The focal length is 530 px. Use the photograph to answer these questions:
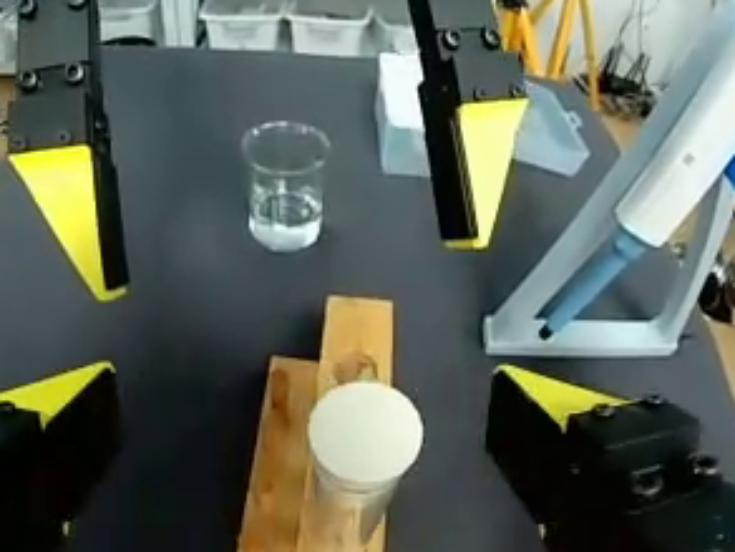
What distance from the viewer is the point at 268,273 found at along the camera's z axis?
403 millimetres

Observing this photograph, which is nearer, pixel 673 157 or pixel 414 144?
pixel 673 157

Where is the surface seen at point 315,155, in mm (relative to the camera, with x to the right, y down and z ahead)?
(-38, -90, 389)

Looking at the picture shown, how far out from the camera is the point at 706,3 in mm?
2035

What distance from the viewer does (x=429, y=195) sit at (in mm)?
484

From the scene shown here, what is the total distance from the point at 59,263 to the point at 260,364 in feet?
0.62

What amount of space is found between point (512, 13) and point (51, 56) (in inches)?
68.79

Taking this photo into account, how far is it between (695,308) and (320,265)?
0.34 m

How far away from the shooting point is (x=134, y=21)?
1683 mm

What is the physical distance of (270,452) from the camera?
297 millimetres

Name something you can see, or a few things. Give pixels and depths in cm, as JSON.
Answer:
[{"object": "tube", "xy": [361, 467], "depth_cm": 9.6}, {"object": "blue-handled pipette", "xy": [701, 139], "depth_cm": 18.5}]

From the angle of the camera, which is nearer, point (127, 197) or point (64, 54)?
point (64, 54)

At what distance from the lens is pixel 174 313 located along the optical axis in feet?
1.20

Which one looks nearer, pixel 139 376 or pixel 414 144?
pixel 139 376

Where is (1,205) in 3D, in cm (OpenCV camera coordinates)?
(-33.9, -5.4, 40.7)

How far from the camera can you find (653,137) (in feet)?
0.80

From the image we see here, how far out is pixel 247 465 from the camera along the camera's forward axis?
0.990 feet

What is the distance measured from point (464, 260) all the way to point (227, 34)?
171.2cm
